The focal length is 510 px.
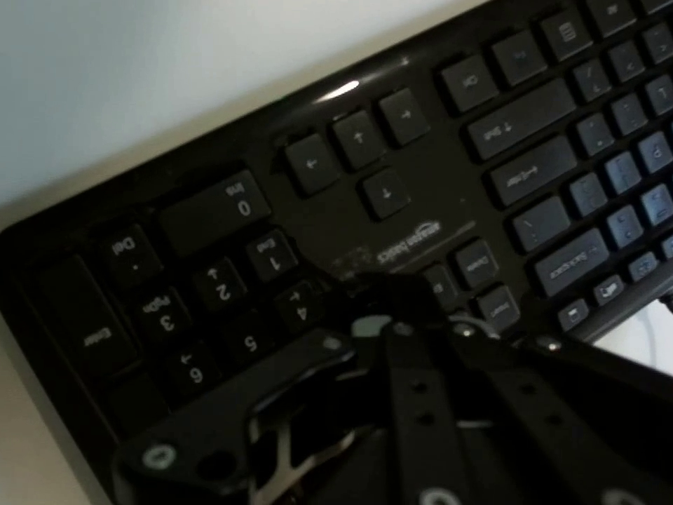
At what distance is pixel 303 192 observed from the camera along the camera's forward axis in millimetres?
169

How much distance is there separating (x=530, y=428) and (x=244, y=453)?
0.159ft

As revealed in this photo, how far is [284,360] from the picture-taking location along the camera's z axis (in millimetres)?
113

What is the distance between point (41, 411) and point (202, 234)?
77 mm

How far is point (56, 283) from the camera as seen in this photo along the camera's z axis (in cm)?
14.6

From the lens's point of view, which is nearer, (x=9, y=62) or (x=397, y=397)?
(x=397, y=397)

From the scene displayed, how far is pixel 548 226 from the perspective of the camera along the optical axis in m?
0.199

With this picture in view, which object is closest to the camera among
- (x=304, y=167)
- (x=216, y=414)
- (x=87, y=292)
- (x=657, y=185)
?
(x=216, y=414)

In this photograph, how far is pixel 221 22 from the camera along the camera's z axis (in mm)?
173

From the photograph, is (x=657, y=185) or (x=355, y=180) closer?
(x=355, y=180)

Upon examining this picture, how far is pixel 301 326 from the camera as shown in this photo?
168 mm

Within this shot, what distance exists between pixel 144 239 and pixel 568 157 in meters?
0.158

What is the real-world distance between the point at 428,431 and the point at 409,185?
0.365 ft

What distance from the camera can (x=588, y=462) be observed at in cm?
7.8

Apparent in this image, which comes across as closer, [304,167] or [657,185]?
[304,167]

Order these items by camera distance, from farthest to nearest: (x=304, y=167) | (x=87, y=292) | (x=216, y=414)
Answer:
(x=304, y=167), (x=87, y=292), (x=216, y=414)

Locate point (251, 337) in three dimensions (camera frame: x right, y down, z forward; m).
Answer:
(-0.027, 0.027, 0.163)

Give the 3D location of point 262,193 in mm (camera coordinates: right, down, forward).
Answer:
(-24, -19, 166)

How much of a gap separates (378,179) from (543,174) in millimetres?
67

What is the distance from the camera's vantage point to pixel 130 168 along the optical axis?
0.157 meters

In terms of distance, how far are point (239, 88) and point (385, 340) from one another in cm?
10.4

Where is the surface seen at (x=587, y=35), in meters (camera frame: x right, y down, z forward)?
(0.097, -0.084, 0.206)

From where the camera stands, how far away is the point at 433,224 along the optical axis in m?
0.185
